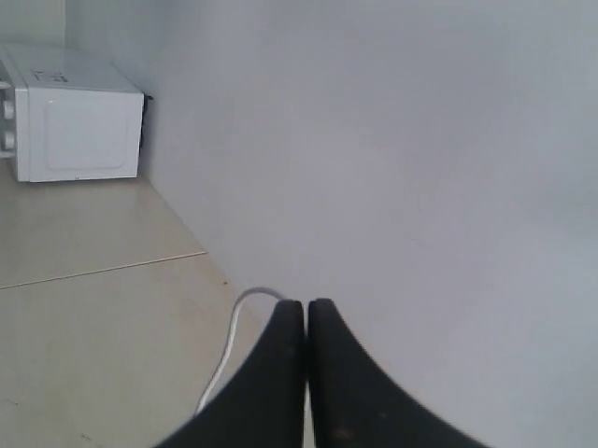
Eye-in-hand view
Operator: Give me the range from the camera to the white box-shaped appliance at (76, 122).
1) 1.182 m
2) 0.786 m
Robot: 1
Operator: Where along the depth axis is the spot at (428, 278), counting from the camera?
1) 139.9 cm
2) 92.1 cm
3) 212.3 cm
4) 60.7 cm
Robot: 4
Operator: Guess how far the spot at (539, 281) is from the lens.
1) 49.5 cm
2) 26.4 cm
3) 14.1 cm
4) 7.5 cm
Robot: 1
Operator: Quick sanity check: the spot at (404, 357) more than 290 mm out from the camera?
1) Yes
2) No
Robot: 1
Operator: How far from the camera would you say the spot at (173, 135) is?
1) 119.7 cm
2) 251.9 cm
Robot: 1
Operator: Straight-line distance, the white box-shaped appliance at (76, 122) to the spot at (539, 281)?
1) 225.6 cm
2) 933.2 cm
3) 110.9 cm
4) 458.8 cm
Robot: 3
